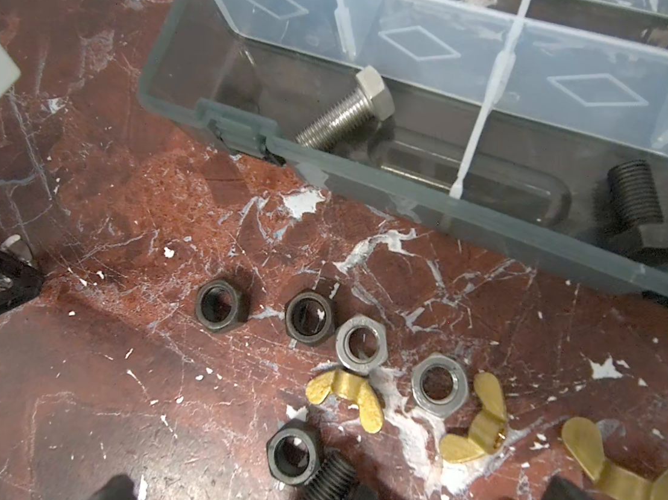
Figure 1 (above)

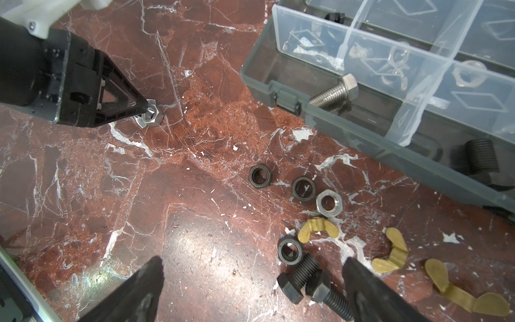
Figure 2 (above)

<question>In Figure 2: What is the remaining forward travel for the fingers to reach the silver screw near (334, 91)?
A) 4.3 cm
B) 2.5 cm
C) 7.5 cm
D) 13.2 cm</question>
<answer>D) 13.2 cm</answer>
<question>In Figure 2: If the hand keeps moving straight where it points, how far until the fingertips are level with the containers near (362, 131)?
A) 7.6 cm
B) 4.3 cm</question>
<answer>A) 7.6 cm</answer>
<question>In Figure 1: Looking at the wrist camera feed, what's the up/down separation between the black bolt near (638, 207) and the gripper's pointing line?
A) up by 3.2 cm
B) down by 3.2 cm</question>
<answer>A) up by 3.2 cm</answer>
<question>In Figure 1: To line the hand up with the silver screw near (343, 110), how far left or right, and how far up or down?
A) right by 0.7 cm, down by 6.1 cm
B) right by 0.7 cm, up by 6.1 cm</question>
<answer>B) right by 0.7 cm, up by 6.1 cm</answer>
